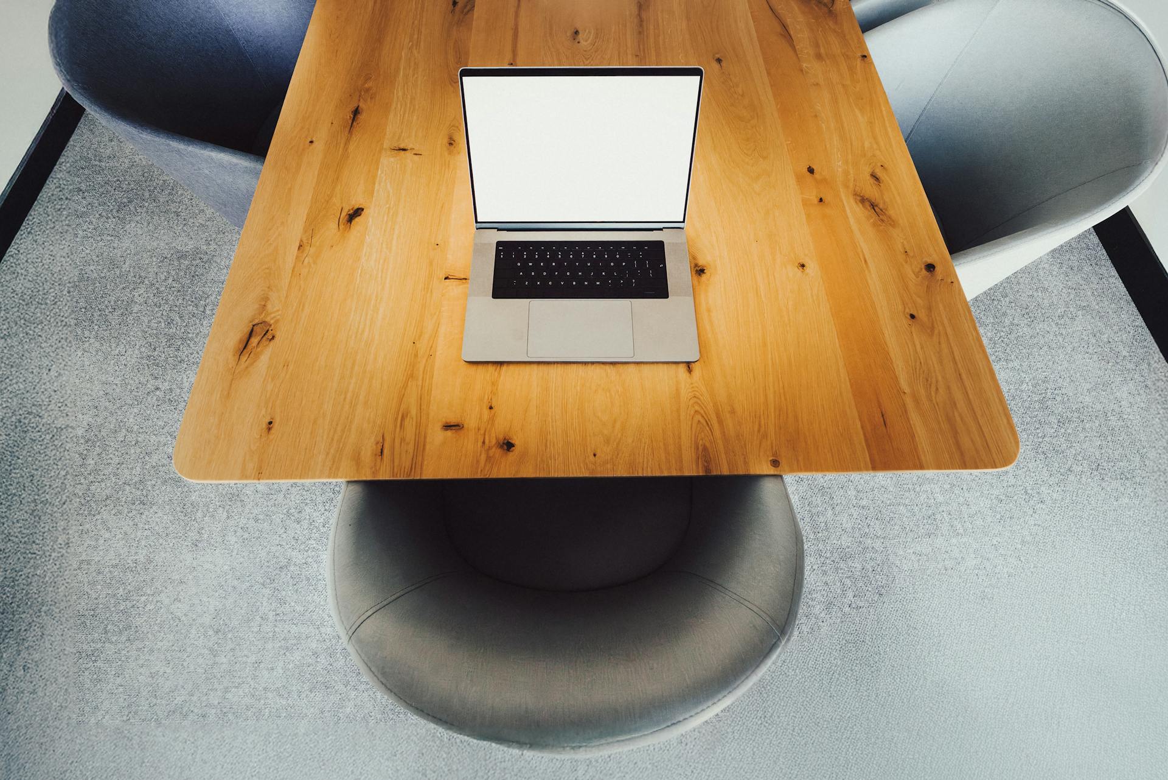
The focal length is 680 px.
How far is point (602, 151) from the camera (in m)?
1.016
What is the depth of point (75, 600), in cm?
153.1
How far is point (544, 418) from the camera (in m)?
0.984
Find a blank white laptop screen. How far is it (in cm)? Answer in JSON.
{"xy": [581, 143], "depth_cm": 100.6}
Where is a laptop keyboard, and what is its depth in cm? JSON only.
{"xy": [580, 269], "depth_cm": 108.2}
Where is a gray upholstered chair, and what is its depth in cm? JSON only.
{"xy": [567, 600], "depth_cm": 89.6}
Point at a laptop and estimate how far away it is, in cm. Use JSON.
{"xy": [581, 214], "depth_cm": 108.6}
